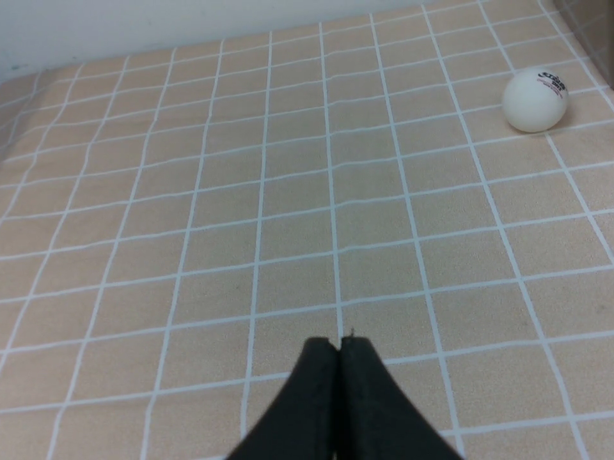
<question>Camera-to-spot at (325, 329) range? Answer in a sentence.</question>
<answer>The distance from the camera to the spot at (325, 329) is 28.8 cm.</answer>
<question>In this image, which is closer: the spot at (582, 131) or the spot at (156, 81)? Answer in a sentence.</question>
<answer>Of the spot at (582, 131) and the spot at (156, 81), the lower depth value goes to the spot at (582, 131).</answer>
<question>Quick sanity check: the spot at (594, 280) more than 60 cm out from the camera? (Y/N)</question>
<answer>N.</answer>
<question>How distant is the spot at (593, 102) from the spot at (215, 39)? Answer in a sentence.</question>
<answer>The straight-line distance between the spot at (215, 39) and the spot at (593, 102) is 34.9 cm.</answer>
